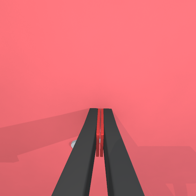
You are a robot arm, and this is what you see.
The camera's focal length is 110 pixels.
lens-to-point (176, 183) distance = 0.162 m
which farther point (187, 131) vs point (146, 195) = point (146, 195)
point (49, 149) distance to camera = 0.132 m
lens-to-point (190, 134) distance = 0.119 m
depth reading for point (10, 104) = 0.104 m
